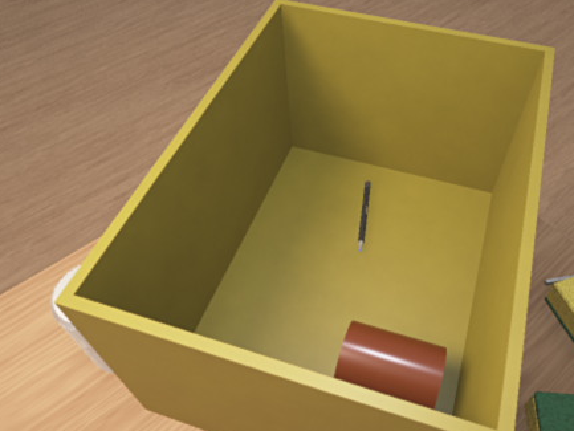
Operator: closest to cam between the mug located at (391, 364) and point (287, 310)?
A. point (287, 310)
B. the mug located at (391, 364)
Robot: B
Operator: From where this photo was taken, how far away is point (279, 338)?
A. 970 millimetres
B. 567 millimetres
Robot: B
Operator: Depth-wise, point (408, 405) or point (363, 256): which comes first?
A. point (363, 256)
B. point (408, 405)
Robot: B
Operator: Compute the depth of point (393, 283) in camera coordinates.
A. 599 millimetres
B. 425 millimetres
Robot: A
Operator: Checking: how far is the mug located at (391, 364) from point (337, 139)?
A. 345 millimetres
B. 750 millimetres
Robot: A
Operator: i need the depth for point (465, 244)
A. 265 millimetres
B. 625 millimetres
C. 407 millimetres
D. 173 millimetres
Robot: B
